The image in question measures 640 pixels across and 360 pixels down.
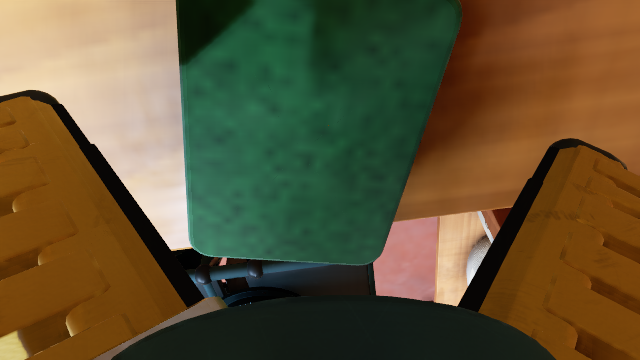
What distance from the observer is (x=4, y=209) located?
7.5 cm

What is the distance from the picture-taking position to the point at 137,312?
6.2 cm

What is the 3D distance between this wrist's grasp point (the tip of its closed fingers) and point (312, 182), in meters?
0.017

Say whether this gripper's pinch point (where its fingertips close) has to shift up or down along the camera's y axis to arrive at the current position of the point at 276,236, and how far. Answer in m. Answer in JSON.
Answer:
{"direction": "down", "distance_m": 0.022}

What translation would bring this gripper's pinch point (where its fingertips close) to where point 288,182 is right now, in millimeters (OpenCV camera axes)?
(-7, 4, 16)

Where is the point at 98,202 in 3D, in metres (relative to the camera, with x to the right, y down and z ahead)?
(-0.037, 0.004, 0.076)

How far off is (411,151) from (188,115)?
61 mm

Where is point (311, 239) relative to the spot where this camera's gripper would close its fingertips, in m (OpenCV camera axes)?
(-0.001, 0.023, 0.032)

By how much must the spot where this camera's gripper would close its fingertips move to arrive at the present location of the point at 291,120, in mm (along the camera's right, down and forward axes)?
(-6, -12, 2)

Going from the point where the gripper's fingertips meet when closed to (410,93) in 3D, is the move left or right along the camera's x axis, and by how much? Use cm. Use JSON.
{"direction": "right", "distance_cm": 2.5}

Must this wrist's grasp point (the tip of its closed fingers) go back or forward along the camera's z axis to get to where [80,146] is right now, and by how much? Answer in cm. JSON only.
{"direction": "back", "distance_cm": 2.8}

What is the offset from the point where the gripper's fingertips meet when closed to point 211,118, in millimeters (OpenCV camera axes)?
(-26, -12, 1)

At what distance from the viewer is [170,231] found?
190mm

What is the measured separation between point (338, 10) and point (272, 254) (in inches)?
3.28

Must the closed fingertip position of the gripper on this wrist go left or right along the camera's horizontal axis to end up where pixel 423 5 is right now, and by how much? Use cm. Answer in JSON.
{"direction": "right", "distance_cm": 2.5}

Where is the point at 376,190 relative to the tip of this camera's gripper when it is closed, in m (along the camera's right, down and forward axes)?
(0.019, 0.007, 0.019)

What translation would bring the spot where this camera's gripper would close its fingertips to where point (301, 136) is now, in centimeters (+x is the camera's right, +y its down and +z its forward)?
(-0.3, -0.8, 0.6)

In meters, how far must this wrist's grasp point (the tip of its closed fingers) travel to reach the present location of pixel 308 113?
0.014

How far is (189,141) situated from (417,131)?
6.1 centimetres

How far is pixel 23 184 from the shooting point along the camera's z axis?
7.6 cm
